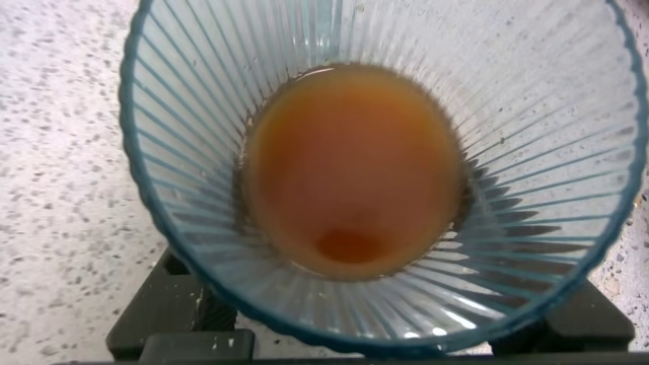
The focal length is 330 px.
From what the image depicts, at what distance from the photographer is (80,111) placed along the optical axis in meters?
0.173

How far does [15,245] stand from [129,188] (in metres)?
0.057

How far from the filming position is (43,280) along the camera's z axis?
0.151m

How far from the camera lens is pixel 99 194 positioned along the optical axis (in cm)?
16.2

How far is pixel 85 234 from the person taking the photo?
157 mm

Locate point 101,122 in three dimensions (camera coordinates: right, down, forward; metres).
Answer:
(-0.114, -0.031, 0.172)

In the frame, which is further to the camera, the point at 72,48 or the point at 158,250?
the point at 72,48

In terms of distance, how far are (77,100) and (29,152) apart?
0.035 m

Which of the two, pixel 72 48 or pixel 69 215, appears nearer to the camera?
pixel 69 215

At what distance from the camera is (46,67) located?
17.9 centimetres

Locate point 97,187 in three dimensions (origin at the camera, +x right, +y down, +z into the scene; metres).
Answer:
(-0.110, 0.003, 0.163)

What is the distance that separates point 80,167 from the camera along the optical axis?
0.542 ft

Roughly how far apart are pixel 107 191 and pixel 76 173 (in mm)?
19

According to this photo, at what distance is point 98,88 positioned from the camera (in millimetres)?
176

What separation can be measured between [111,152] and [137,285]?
6.9cm

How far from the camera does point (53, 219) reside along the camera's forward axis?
158mm

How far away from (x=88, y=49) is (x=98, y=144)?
0.194 ft

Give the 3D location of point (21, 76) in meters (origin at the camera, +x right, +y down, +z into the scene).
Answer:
(-0.162, -0.057, 0.177)

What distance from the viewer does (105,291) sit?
15.1cm

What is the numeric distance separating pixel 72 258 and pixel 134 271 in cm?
3.1
